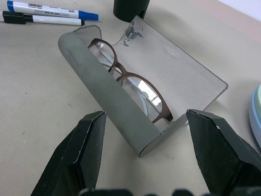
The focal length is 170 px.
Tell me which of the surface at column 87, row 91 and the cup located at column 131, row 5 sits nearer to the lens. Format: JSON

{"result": "surface at column 87, row 91"}

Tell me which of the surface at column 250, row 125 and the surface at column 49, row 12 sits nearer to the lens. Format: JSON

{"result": "surface at column 250, row 125"}

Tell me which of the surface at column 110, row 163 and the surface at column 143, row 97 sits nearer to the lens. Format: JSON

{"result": "surface at column 110, row 163"}

